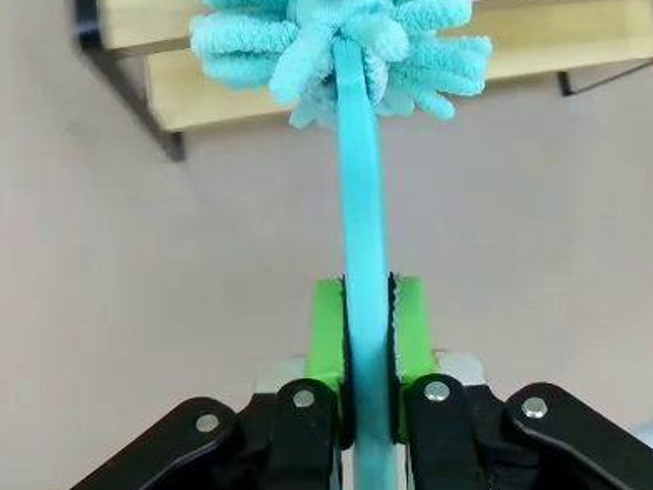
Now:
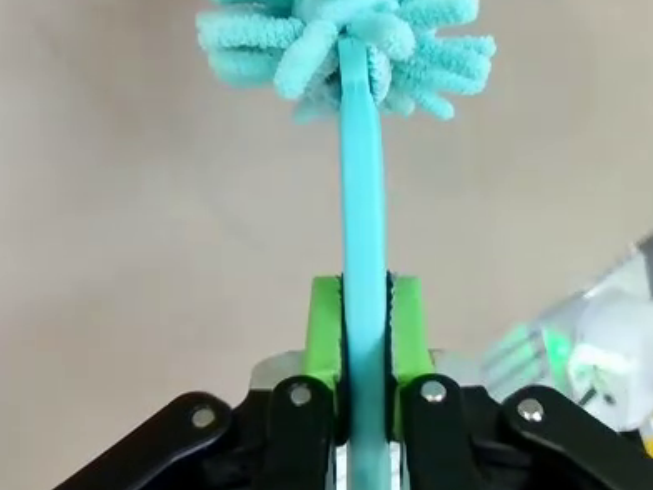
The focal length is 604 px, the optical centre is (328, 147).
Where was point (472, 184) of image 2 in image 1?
[553, 336]
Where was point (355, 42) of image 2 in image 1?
moved
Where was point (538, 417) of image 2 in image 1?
on the gripper
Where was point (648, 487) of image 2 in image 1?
on the gripper
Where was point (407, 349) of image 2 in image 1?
on the gripper
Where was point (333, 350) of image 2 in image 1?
on the gripper
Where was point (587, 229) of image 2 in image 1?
out of view
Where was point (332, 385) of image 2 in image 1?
on the gripper
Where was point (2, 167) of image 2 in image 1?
[187, 304]
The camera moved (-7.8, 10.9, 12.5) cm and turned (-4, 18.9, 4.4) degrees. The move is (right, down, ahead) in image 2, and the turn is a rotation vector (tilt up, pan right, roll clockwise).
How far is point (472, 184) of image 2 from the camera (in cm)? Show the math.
In image 1: (553, 336)
Lens distortion: too large to triangulate
Estimated depth ≈ 50.2 cm
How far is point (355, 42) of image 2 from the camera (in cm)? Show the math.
In image 1: it moved, so can't triangulate
Estimated depth ≈ 14.5 cm
